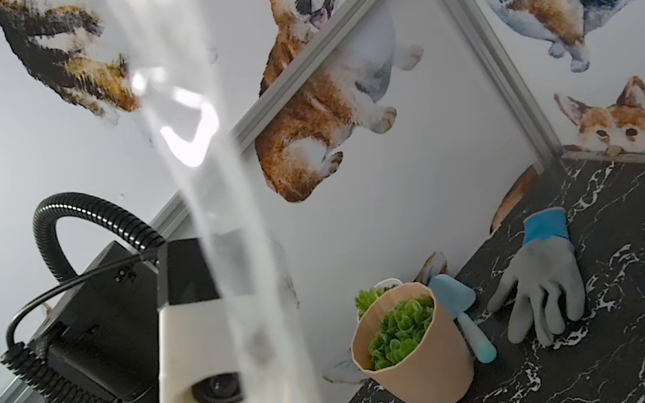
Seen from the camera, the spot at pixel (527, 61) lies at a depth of 75.7 cm.
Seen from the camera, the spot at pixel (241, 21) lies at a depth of 66.7 cm.
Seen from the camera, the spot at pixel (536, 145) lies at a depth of 83.8 cm.
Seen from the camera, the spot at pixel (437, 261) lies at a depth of 82.1 cm.
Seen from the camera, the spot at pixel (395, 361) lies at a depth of 58.9 cm.
